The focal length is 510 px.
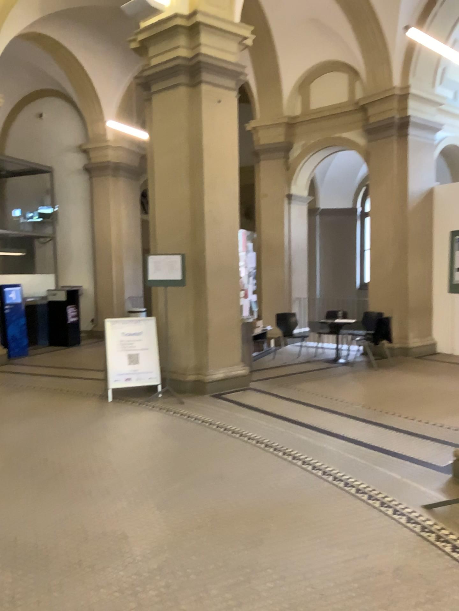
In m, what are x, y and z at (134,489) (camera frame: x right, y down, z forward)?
(-0.69, 1.33, 3.67)

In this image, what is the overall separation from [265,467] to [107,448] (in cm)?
143

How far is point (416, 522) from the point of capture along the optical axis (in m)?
3.14

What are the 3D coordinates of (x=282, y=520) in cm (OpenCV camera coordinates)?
(32, 135, 319)

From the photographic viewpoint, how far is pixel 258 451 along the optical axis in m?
4.42

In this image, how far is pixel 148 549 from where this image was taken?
9.51 ft

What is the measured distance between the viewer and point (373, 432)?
4.86 meters

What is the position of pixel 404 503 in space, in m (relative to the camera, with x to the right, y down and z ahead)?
(1.15, 1.32, 3.39)

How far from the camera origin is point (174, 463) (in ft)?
13.6

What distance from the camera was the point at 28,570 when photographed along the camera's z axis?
8.93 ft

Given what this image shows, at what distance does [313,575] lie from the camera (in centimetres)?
264

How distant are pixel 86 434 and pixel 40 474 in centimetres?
92

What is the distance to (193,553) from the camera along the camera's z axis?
2846 millimetres

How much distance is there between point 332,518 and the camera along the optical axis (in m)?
3.21
